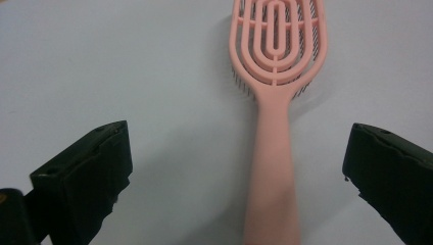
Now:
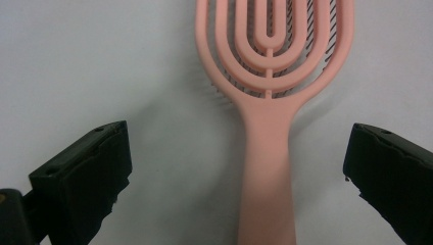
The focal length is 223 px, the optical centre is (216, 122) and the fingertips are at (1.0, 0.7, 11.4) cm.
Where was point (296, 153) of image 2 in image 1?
[296, 142]
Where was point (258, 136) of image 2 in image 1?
[266, 108]
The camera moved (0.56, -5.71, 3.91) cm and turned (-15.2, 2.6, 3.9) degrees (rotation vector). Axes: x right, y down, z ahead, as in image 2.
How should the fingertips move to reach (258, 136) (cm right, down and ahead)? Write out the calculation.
In image 1: (266, 108)
Lens distortion: small
Without the rotation = (266, 108) rotated by (15.2, -2.6, -3.9) degrees = (255, 43)
Disparity in y = 43 - 136 = -93 px
Pixels from centre = 43 - 122 = -79 px
Depth = (focal length · move down - pixels from centre · move ahead) / disparity = (223 · (-5.71) - (-79) · 3.91) / (-93) = (-1273.33 - (-308.89)) / (-93) = -964.44 / (-93) = 10.4 cm
Right of the camera = (x - centre x) · depth / focal length = (258 - 216) · 10.4 / 223 = 2.0 cm
Down from the camera = (y - centre y) · depth / focal length = (136 - 122) · 10.4 / 223 = 0.7 cm
Offset = (right, down, depth) - fingertips = (2.0, 0.7, 10.4) - (1.0, 0.7, 11.4) = (1.0, 0.0, -1.0) cm
Would the fingertips close on that exact spot? yes
